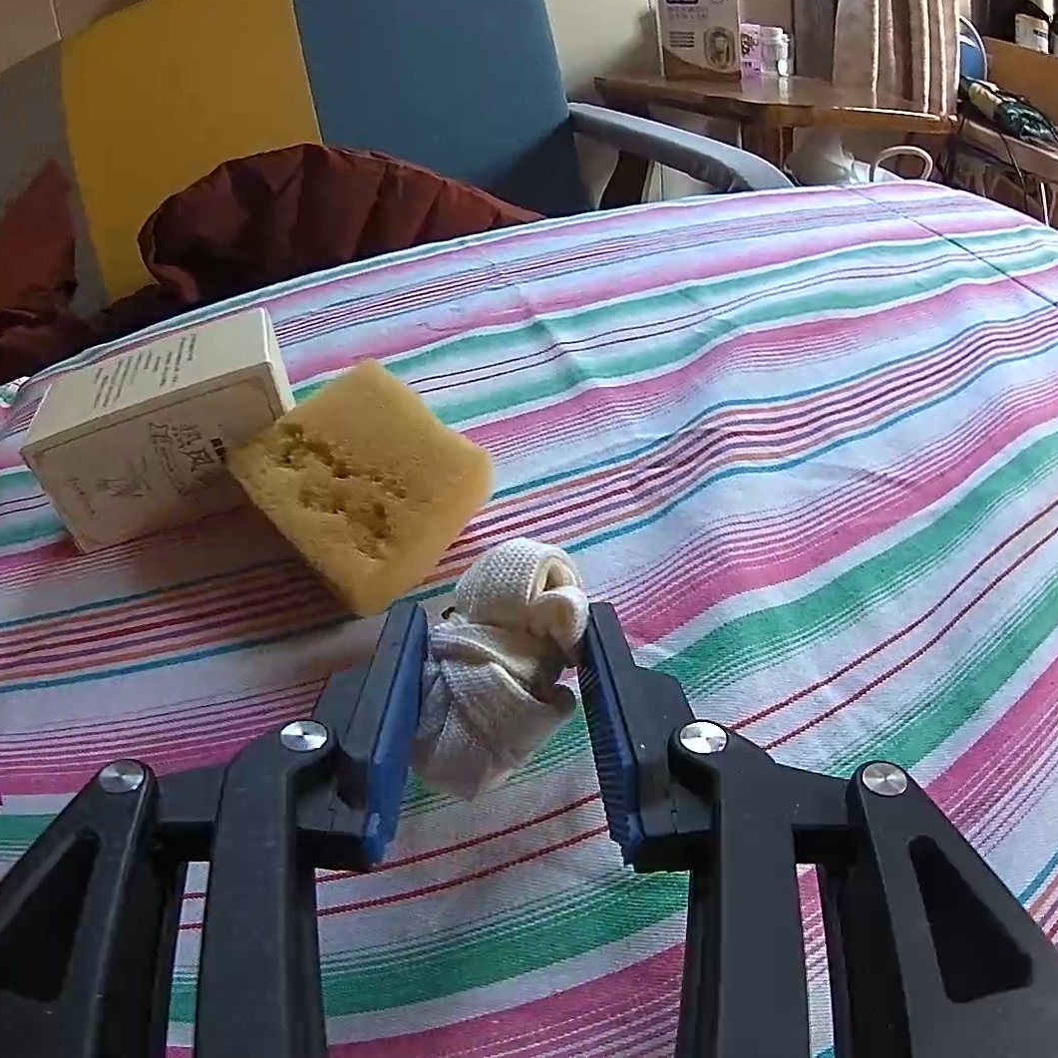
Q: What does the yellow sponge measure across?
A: 54 millimetres
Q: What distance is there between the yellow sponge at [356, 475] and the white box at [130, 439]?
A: 82 millimetres
